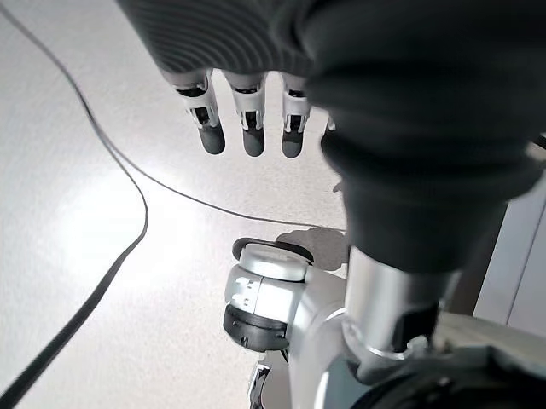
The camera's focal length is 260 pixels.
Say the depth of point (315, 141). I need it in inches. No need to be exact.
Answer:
25
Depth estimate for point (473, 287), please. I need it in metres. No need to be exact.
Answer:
0.65
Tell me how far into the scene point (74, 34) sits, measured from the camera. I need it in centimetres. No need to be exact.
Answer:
58
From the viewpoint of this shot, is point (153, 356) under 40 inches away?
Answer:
yep
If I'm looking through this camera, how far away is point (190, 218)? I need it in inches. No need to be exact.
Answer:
24
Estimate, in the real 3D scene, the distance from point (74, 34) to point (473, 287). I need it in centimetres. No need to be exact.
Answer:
110
